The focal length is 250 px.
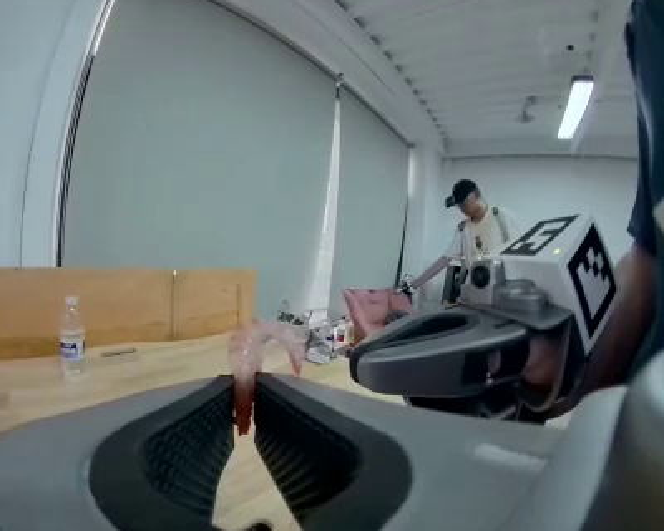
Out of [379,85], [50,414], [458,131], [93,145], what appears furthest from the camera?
[458,131]

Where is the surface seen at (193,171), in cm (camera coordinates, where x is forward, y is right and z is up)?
(105.9, -66.6, 47.7)

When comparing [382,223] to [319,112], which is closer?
[319,112]

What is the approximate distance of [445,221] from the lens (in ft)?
14.40

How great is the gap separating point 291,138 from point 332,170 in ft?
1.75

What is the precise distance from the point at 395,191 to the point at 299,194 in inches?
76.11

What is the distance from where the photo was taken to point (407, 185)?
366.1 cm

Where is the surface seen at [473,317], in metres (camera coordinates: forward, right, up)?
(0.176, 0.100, -0.036)

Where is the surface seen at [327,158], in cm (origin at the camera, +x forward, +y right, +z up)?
(198.9, -0.4, 87.3)

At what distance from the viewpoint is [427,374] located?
0.14m

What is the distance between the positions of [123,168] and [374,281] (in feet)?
8.99

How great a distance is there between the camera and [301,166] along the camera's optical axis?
1737mm

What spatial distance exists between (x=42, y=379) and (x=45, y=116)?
82.2 centimetres

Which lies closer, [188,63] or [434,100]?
[188,63]

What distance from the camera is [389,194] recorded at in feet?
10.27

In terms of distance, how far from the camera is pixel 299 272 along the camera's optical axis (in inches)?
74.36

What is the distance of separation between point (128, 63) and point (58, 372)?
128.5 centimetres

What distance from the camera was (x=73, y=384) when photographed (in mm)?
379

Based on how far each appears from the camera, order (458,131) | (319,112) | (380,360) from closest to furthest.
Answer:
(380,360)
(319,112)
(458,131)

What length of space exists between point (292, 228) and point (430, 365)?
167.0cm

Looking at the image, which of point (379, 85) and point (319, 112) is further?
point (379, 85)

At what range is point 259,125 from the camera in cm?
136.8

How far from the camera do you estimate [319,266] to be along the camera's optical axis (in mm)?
2083
